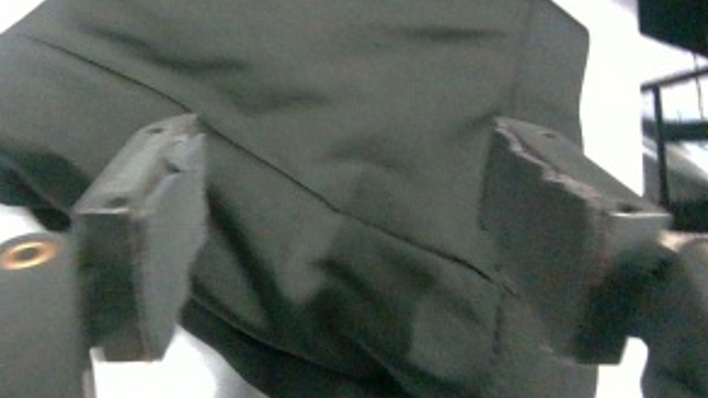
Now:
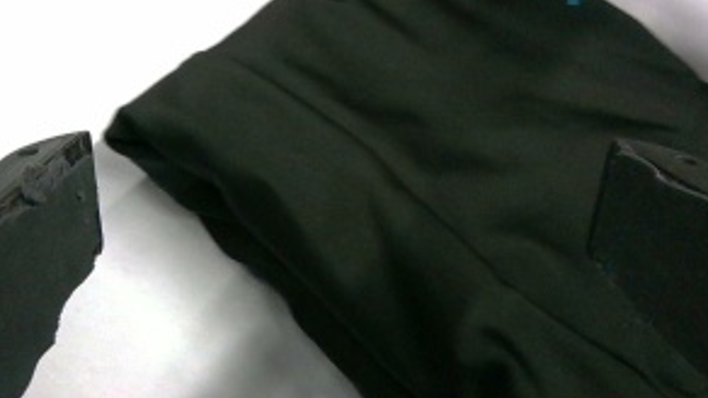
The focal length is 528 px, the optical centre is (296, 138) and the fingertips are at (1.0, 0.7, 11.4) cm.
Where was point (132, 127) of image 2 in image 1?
out of view
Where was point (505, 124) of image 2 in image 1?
[336, 56]
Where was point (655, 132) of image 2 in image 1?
[487, 39]
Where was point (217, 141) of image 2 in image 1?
[7, 126]
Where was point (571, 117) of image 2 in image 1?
[404, 38]
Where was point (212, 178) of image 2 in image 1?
[7, 164]
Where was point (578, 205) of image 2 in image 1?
[421, 119]
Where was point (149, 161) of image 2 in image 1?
out of view
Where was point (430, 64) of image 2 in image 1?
[259, 7]
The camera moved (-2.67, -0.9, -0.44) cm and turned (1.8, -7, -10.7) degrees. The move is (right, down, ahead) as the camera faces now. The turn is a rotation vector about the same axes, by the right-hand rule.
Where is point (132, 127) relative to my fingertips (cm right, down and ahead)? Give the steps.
Same point in image 1: out of view, so can't triangulate
Depth ~ 12.8 cm
Right of the camera = (x - centre x) * depth / focal length = (132 - 296) * 12.8 / 528 = -4.0 cm
Down from the camera = (y - centre y) * depth / focal length = (127 - 138) * 12.8 / 528 = -0.3 cm
Offset = (right, down, depth) - fingertips = (-4.0, -0.3, 12.8) - (1.0, 0.7, 11.4) = (-5.0, -1.0, 1.4) cm
Between the fingers? no
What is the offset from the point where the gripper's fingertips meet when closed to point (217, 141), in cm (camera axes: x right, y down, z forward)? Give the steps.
Same point in image 1: (7, 126)
Lens distortion: small
Corrected for the turn = (7, 126) rotated by (-1.8, 7, 10.7) degrees = (91, 98)
Parallax in x = 91 - 217 = -126 px
Pixels from centre = 91 - 296 = -205 px
Depth = (focal length * move right - pixels from centre * move ahead) / parallax = (528 * (-2.67) - (-205) * (-0.44)) / (-126) = (-1409.76 - 90.2) / (-126) = -1499.96 / (-126) = 11.9 cm
Right of the camera = (x - centre x) * depth / focal length = (217 - 296) * 11.9 / 528 = -1.8 cm
Down from the camera = (y - centre y) * depth / focal length = (141 - 138) * 11.9 / 528 = 0.1 cm
Offset = (right, down, depth) - fingertips = (-1.8, 0.1, 11.9) - (1.0, 0.7, 11.4) = (-2.8, -0.6, 0.5) cm
Between the fingers? maybe
